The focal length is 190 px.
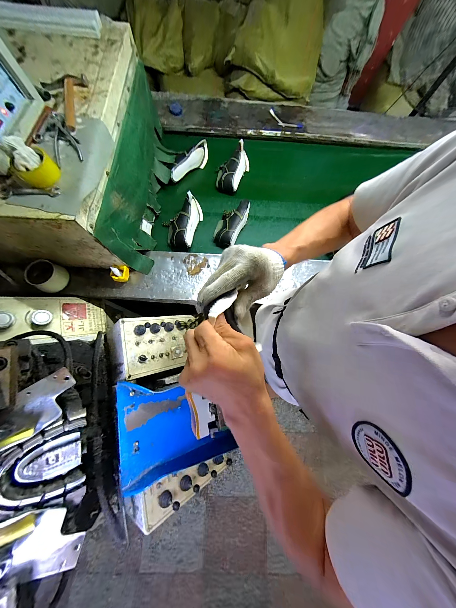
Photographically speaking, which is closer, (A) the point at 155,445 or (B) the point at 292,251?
(B) the point at 292,251

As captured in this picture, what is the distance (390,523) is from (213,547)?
1.680 metres

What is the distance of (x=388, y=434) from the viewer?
17.8cm

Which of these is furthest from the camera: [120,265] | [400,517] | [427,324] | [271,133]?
[271,133]

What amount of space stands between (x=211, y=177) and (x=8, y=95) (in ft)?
2.445

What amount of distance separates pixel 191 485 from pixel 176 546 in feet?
3.414

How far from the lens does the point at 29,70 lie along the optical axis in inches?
27.10

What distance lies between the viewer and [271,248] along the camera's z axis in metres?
0.338

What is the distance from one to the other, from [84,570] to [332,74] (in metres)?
3.692

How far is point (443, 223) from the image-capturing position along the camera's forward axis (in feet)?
0.568

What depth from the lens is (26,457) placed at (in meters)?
0.379

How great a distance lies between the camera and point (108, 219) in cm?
67.0

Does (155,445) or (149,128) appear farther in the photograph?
(149,128)

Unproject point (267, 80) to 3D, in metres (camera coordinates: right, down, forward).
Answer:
(0.279, -1.596, 1.377)

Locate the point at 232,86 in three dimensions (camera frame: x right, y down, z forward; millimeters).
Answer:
(32, -1703, 1511)

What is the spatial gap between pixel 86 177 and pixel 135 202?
0.234 meters

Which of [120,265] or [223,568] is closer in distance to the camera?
[120,265]

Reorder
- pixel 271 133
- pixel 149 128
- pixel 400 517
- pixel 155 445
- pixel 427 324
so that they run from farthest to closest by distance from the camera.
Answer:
pixel 271 133
pixel 149 128
pixel 155 445
pixel 400 517
pixel 427 324

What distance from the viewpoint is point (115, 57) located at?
0.681 metres

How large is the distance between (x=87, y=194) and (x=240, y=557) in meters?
2.070

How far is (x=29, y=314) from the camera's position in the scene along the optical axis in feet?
2.365

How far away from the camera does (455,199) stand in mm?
175

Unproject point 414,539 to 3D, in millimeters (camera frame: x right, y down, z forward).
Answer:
(159, 200, 164)
